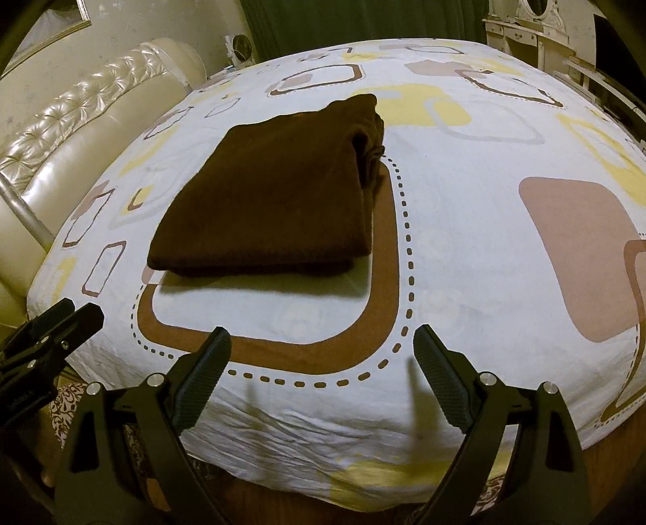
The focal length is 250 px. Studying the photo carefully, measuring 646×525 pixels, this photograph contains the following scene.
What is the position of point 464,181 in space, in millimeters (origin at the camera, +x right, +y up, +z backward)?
(127, 72, -191)

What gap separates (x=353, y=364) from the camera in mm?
129

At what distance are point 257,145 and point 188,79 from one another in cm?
161.8

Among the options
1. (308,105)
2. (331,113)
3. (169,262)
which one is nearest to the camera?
(169,262)

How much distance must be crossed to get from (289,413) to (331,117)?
0.810 ft

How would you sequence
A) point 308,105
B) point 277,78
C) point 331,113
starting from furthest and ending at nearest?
1. point 277,78
2. point 308,105
3. point 331,113

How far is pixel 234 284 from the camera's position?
0.183 meters

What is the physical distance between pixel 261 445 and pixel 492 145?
0.347 m

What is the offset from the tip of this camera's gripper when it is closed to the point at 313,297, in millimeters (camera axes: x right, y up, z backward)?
(-8, 13, -32)

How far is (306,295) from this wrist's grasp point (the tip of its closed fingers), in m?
0.039

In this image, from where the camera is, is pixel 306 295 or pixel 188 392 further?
pixel 306 295

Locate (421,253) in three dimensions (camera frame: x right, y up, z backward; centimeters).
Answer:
(6.7, 0.6, -16.1)

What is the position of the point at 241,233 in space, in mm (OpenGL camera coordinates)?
(-58, 20, -168)

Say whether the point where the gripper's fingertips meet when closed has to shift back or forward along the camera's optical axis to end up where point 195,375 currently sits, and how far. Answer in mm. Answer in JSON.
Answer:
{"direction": "back", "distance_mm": 56}

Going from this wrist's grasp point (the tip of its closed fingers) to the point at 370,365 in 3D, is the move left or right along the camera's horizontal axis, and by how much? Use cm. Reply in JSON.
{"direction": "right", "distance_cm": 2.4}

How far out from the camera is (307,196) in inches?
6.26

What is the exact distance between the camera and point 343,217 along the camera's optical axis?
0.145 metres

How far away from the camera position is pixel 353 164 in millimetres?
153

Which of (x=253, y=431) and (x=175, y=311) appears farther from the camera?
(x=175, y=311)

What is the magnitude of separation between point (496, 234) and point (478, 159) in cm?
10.3

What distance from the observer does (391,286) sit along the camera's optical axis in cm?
15.3

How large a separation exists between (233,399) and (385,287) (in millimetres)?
120

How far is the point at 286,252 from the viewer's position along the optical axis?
15.4 cm

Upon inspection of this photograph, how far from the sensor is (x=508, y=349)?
108 millimetres

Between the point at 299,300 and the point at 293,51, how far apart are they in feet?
9.620

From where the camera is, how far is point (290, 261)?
15.6 cm
